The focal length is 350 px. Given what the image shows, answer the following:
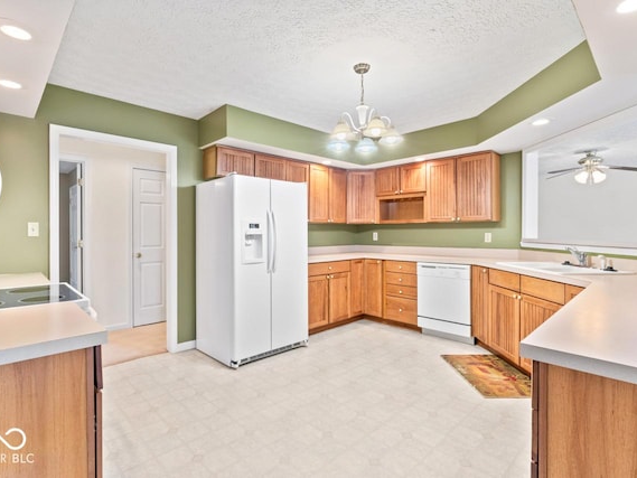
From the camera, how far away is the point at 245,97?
3220 millimetres

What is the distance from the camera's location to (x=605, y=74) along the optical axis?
206cm

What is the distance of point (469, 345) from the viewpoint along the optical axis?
12.6 ft

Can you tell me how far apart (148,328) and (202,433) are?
107 inches

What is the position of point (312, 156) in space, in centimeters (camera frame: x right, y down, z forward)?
(-7, -101, 422)

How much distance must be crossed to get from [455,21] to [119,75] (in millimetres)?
2489

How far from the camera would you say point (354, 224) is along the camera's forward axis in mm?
5414

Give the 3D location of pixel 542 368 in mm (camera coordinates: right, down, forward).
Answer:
(628, 365, 989)

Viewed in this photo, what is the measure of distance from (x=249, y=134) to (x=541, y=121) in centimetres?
265

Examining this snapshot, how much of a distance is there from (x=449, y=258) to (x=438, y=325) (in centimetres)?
83

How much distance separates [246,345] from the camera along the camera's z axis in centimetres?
323

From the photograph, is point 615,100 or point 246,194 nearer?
point 615,100

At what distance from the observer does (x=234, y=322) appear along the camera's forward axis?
3.17 m

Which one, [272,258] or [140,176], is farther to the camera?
[140,176]

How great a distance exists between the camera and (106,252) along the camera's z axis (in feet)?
14.1

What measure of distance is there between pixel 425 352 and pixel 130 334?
3.46 m

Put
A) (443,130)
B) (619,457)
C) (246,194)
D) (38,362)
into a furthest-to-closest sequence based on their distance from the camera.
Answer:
(443,130) > (246,194) > (38,362) > (619,457)

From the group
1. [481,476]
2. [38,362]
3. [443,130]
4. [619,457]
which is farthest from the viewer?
[443,130]

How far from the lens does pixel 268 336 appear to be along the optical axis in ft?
11.2

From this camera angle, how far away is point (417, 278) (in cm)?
425

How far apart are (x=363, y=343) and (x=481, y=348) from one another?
1255 mm

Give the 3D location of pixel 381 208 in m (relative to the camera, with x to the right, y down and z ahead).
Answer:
(0.92, -0.45, 5.12)

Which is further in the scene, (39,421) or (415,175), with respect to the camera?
(415,175)
